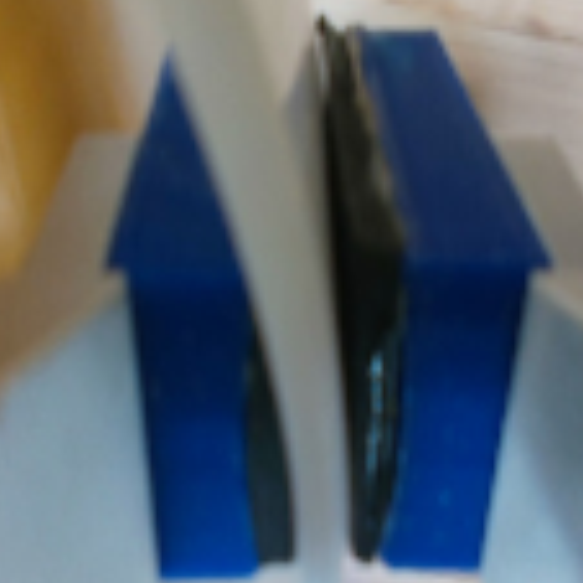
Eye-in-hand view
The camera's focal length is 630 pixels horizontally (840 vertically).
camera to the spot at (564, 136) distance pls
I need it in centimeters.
around 30.3 cm
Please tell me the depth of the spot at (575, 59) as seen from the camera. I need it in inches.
around 11.2 in
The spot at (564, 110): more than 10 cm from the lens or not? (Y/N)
Y
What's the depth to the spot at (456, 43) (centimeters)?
around 28.3 cm
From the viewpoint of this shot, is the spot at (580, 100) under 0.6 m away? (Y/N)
Y
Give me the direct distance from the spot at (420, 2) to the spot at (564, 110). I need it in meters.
around 0.079 m
